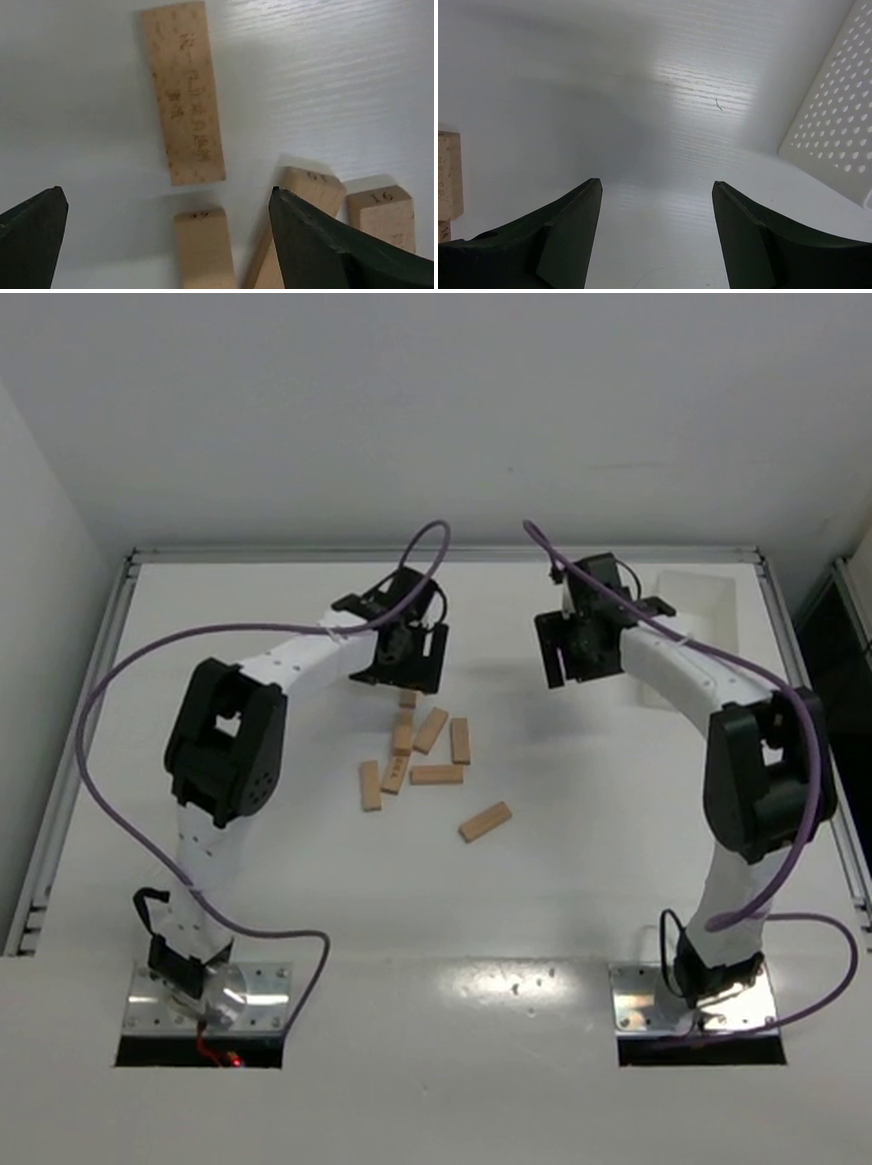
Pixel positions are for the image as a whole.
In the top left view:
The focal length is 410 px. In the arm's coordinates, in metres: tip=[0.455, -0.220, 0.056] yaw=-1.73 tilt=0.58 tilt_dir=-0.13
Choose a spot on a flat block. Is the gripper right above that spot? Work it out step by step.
Flat block: at (183, 93)
Spot straight below the gripper: (169, 168)
Offset right in the picture ≈ 0.007 m
Offset up in the picture ≈ 0.033 m
Picture right, in the arm's axes = (cos(yaw), sin(yaw)) = (cos(-1.73), sin(-1.73)) = (-0.159, -0.987)
Picture up, in the arm's axes = (-sin(yaw), cos(yaw)) = (0.987, -0.159)
Move = offset right × picture right + offset up × picture up = 0.007 × (-0.159, -0.987) + 0.033 × (0.987, -0.159) = (0.031, -0.012) m
Target = tip + move = (0.455, -0.220) + (0.031, -0.012) = (0.486, -0.232) m
Distance to move = √(0.031² + (-0.012)²) = 0.033 m
Lined up (within 0.02 m)? 0.033 ≥ 0.02, so no
